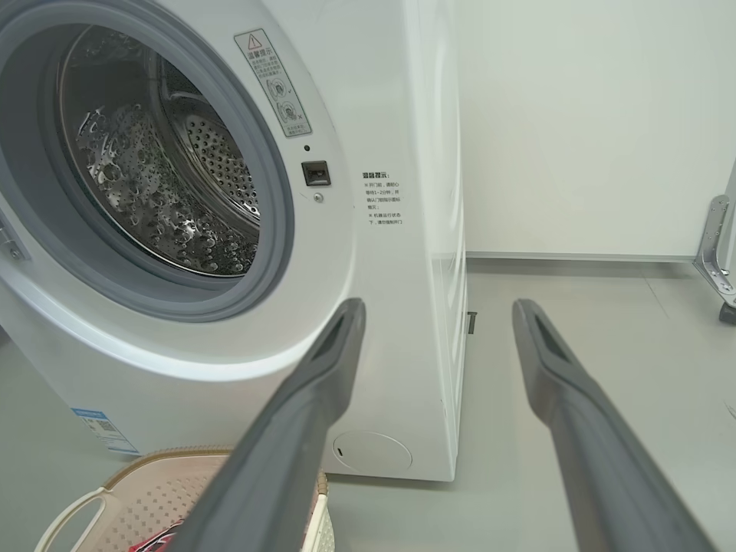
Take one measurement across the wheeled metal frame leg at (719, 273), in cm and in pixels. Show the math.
True span ≈ 24.2 cm
Opposite edges: (708, 214), (729, 323)
Span in the image = √((729 - 708)² + (323 - 214)²) = 111 px
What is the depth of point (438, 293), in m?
0.360
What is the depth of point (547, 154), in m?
0.814
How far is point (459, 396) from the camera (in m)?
0.605
